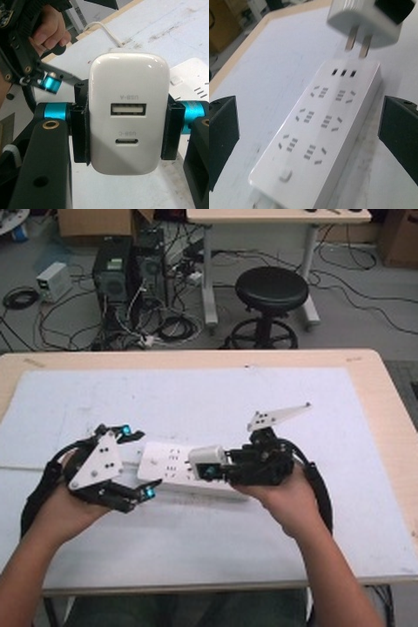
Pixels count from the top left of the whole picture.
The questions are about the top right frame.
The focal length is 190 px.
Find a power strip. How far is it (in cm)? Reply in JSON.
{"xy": [320, 134], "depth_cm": 21.7}
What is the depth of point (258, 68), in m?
0.43
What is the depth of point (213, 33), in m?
2.38
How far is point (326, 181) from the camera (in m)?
0.18
